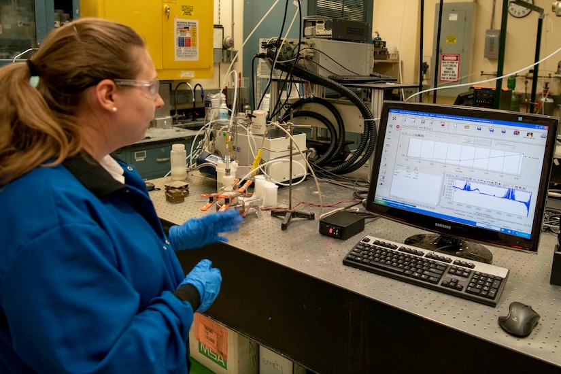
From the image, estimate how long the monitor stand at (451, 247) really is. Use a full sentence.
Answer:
Measured end to end, the monitor stand at (451, 247) is approximately 24 cm.
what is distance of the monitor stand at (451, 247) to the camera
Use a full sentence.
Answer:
The depth of the monitor stand at (451, 247) is 209 cm.
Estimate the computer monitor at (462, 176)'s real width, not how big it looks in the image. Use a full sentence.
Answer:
The width across the computer monitor at (462, 176) works out to 47 cm.
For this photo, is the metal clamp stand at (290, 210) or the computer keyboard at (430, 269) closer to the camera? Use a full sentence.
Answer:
Comparing the metal clamp stand at (290, 210) and the computer keyboard at (430, 269), the smaller distance from the camera belongs to the computer keyboard.
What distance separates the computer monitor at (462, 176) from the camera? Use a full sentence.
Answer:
The computer monitor at (462, 176) lies at roughly 201 cm from the camera.
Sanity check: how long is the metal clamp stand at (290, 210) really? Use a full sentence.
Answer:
Measured along its longest side, the metal clamp stand at (290, 210) is about 36 cm.
